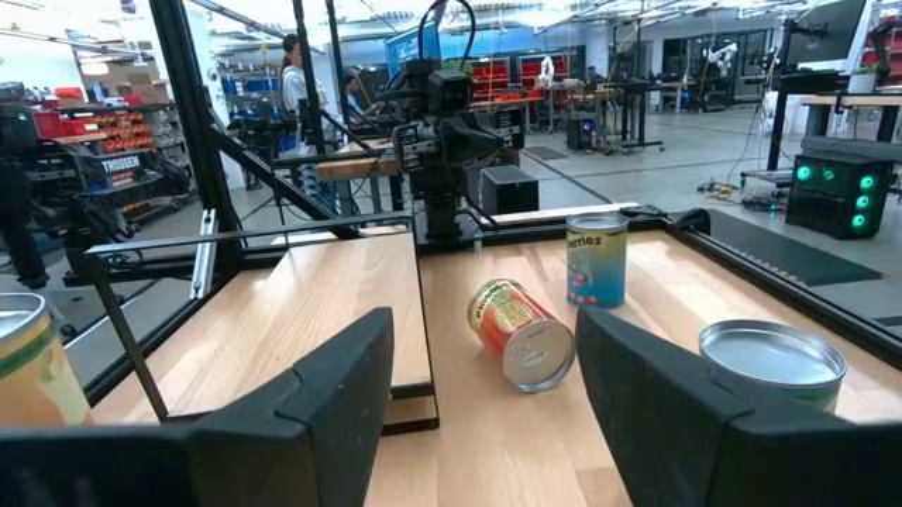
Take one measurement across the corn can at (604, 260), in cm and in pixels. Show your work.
Physical span ≈ 6.2 cm
Opposite edges: (567, 260), (625, 260)
Span in pixels = 625 - 567 = 58 px
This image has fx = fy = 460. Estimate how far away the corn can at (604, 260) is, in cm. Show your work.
Distance = focal length × physical span / span in pixels = 460 × 6.2 / 58 = 49.2 cm
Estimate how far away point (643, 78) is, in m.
5.30
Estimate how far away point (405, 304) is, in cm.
47.2
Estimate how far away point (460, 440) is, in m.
0.34
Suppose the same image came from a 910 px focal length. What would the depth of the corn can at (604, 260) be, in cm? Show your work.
Distance = focal length × physical span / span in pixels = 910 × 6.2 / 58 = 97.3 cm
